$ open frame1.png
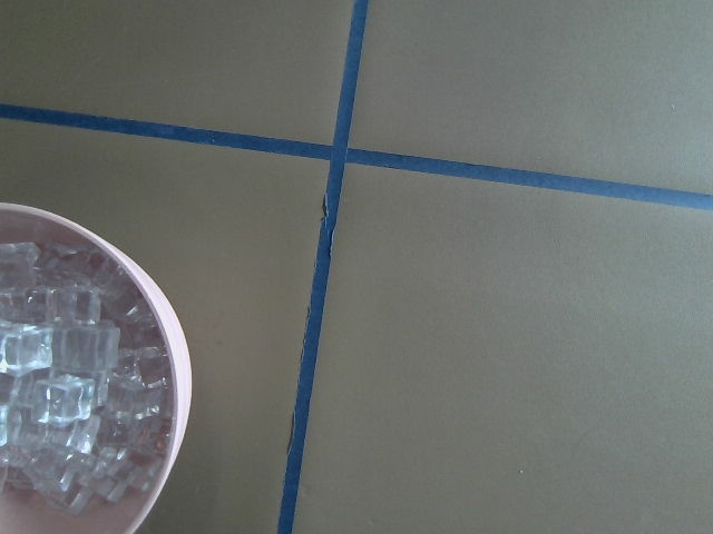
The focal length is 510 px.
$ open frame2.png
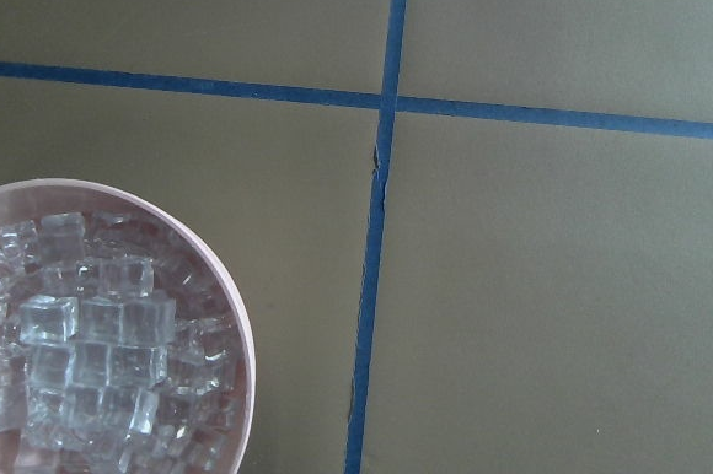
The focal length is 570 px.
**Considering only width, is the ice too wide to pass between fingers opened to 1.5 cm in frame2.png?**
Yes.

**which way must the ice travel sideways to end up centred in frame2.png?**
right

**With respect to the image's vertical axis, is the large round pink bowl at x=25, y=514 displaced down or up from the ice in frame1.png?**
down

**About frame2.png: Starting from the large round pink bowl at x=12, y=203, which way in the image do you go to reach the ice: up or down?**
down

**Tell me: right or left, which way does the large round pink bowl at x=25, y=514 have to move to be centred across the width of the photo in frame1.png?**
right

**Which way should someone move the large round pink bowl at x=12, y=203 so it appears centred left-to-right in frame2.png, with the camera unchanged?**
right

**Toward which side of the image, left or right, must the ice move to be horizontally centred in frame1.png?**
right

